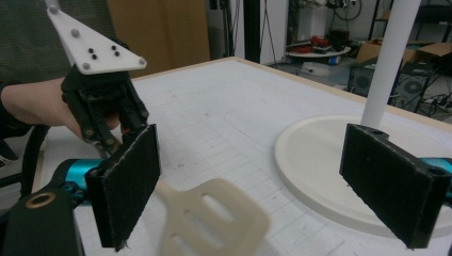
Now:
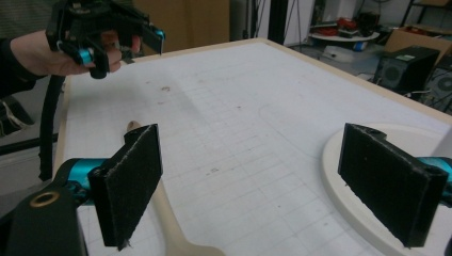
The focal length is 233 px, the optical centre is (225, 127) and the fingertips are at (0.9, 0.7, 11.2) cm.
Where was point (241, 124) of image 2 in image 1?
[207, 127]
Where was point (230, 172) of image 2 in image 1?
[195, 166]
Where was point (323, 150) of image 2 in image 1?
[276, 142]
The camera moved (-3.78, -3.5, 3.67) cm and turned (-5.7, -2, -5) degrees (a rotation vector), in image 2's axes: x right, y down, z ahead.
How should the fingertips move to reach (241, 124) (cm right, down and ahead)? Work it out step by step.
Match in image 1: (207, 127)
Lens distortion: small
Corrected for the turn = (207, 127) rotated by (5.7, 2, 5) degrees = (216, 103)
Disparity in x = 216 - 241 = -25 px
Pixels from centre = 216 - 225 = -9 px
Depth = (focal length · move right - pixels from centre · move ahead) / disparity = (233 · (-3.78) - (-9) · 3.67) / (-25) = (-880.74 - (-33.03)) / (-25) = -847.71 / (-25) = 33.9 cm
Right of the camera = (x - centre x) · depth / focal length = (241 - 225) · 33.9 / 233 = 2.3 cm
Down from the camera = (y - centre y) · depth / focal length = (124 - 127) · 33.9 / 233 = -0.4 cm
Offset = (right, down, depth) - fingertips = (2.3, -0.4, 33.9) - (0.9, 0.7, 11.2) = (1.4, -1.1, 22.7) cm
Between the fingers? no
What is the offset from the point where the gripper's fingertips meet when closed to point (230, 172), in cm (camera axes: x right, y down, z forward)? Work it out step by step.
Match in image 1: (195, 166)
Lens distortion: small
Corrected for the turn = (195, 166) rotated by (5.7, 2, 5) degrees = (201, 140)
Disparity in y = 140 - 172 = -32 px
Pixels from centre = 140 - 127 = 13 px
Depth = (focal length · move down - pixels from centre · move ahead) / disparity = (233 · (-3.5) - 13 · 3.67) / (-32) = (-815.5 - 47.71) / (-32) = -863.21 / (-32) = 27.0 cm
Right of the camera = (x - centre x) · depth / focal length = (230 - 225) · 27.0 / 233 = 0.6 cm
Down from the camera = (y - centre y) · depth / focal length = (172 - 127) · 27.0 / 233 = 5.2 cm
Offset = (right, down, depth) - fingertips = (0.6, 5.2, 27.0) - (0.9, 0.7, 11.2) = (-0.3, 4.5, 15.8) cm
Between the fingers? no
